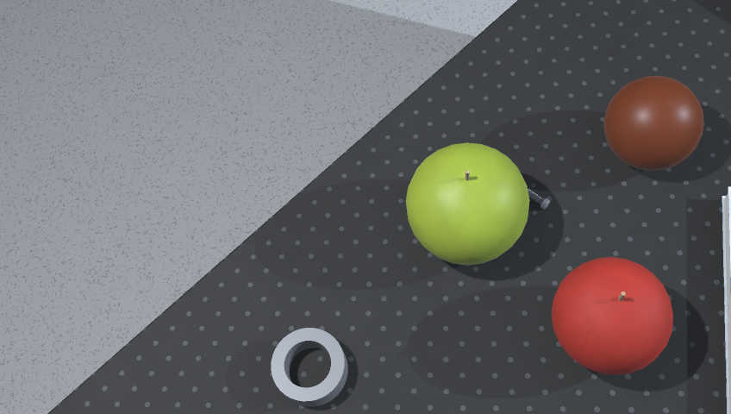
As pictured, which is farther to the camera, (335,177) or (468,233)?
(335,177)

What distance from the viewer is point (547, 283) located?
0.579m

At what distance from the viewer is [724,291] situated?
56.2cm

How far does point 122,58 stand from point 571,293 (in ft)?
4.033

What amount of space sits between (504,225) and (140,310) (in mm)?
930

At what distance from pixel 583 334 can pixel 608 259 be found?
5.4 centimetres

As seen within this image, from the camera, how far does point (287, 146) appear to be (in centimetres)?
142.9

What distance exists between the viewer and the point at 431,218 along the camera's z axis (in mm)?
539

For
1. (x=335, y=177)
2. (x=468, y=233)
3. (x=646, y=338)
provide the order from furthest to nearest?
(x=335, y=177) > (x=468, y=233) > (x=646, y=338)

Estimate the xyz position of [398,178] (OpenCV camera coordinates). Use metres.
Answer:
(0.025, -0.022, 0.626)

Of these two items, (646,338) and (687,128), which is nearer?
(646,338)

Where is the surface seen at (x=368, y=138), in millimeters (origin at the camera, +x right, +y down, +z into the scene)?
(2, -53, 643)

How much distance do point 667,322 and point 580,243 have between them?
0.100 m

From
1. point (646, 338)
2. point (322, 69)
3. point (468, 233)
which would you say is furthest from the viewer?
point (322, 69)

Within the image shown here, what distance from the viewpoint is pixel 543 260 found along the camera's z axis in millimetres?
586

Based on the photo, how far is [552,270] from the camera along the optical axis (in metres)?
0.583

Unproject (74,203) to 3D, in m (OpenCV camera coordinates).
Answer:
(-0.503, -0.005, 1.427)

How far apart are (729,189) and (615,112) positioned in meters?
0.097

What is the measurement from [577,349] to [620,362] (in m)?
0.026

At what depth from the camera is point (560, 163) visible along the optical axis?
61.6cm

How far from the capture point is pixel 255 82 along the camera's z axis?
4.892 feet

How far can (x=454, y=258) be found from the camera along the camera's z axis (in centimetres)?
55.1

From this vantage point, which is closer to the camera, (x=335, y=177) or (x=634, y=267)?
(x=634, y=267)
